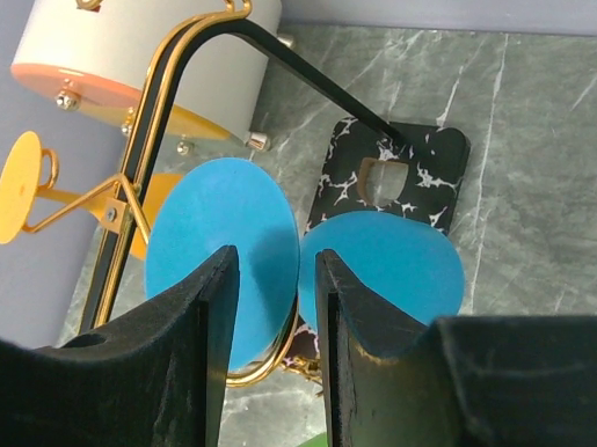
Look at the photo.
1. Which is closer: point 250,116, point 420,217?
point 420,217
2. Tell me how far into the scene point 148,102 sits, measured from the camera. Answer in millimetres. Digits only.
223
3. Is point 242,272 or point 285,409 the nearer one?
point 242,272
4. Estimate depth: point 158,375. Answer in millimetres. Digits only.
74
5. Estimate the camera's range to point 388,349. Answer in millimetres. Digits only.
68
